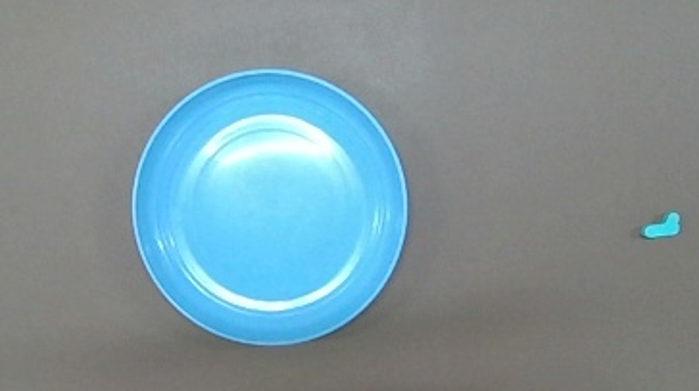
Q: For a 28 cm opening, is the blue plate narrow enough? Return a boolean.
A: true
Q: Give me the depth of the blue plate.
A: 54.9 cm
